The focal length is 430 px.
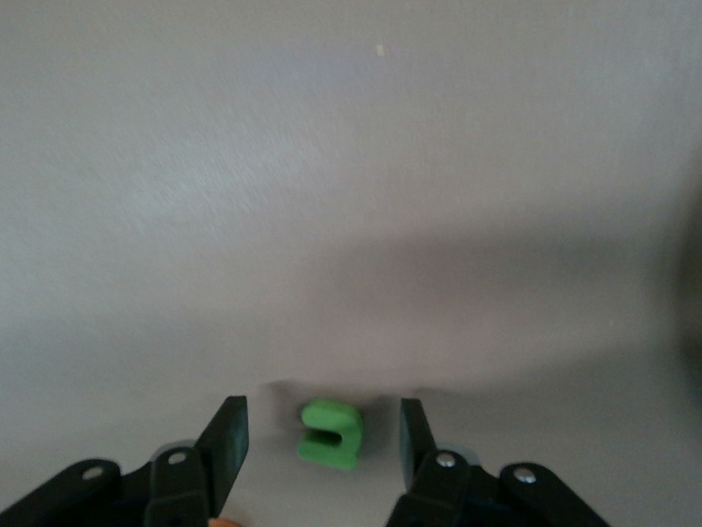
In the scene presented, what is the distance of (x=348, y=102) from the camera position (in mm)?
153

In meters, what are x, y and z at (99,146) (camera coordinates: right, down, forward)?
(-0.101, -0.047, 0.166)

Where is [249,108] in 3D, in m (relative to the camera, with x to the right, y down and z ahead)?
(-0.039, -0.059, 0.158)

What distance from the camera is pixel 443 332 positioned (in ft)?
0.53

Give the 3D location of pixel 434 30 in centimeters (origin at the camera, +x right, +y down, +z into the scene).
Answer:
(2.8, -8.2, 14.7)

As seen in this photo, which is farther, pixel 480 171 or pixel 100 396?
pixel 100 396

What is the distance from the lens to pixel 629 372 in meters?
0.15

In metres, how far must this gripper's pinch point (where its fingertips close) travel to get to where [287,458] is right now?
0.03

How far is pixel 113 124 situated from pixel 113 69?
2.1 centimetres

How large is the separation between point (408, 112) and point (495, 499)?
0.404 feet

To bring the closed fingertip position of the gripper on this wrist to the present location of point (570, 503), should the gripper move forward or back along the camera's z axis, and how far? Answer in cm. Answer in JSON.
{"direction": "back", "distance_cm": 6.8}

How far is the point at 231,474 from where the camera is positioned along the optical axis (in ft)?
0.45

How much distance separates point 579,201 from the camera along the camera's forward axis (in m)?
0.15

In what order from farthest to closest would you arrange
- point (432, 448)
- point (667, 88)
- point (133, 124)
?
point (133, 124)
point (667, 88)
point (432, 448)

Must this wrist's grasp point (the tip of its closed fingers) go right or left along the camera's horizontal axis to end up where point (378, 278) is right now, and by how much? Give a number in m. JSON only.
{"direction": "right", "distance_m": 0.020}

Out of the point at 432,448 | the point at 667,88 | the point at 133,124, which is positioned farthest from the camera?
the point at 133,124

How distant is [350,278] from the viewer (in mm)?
162

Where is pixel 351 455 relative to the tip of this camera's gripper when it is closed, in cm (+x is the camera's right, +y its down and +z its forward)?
(1.0, 1.4, 0.0)

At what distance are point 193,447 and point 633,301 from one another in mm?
155

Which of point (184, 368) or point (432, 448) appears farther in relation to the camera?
point (184, 368)

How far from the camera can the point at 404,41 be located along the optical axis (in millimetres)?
149

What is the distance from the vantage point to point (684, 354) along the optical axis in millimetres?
152

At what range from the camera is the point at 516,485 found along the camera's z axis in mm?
102

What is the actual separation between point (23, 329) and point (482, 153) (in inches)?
7.94

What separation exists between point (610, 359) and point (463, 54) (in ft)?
0.40

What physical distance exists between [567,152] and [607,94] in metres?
0.02

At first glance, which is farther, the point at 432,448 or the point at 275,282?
the point at 275,282
